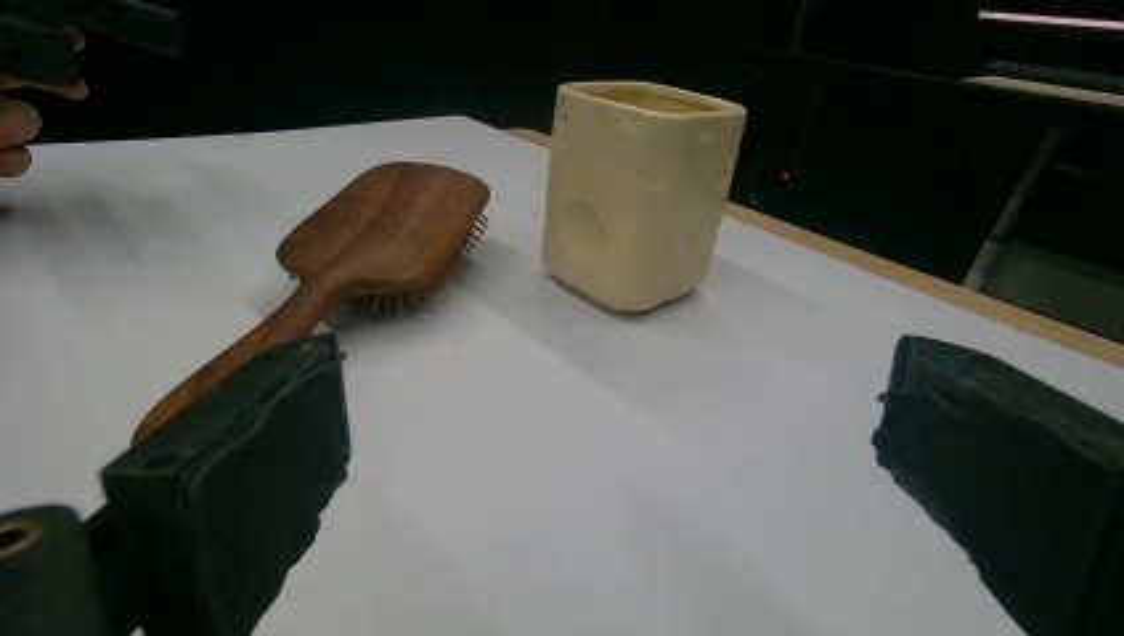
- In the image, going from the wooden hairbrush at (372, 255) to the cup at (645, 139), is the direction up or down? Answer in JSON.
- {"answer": "up"}
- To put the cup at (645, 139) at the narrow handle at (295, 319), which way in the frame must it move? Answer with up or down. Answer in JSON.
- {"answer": "down"}
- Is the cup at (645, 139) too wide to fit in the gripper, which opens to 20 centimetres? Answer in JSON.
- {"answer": false}
